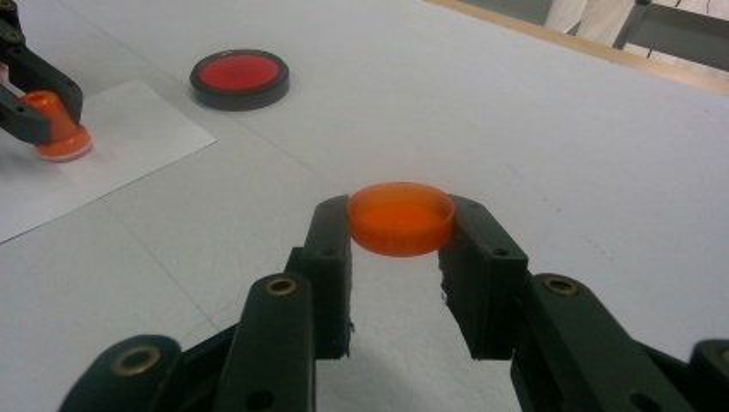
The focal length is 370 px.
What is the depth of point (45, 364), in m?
0.134
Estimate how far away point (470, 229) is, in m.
0.083
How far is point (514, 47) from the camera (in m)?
0.351
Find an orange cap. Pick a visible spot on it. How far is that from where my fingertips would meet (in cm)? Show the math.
Where the fingertips would meet: pixel (393, 234), depth ≈ 11.2 cm
Orange cap: pixel (69, 145), depth ≈ 20.5 cm
Forward = object depth − fingertip depth = 20.5 − 11.2 = 9.3 cm
Right of the fingertips ≈ -17.1 cm
Down from the fingertips ≈ -4.2 cm
Distance = √(forward² + right² + down²) = √(9.3² + (-17.1)² + (-4.2)²) = 19.9 cm
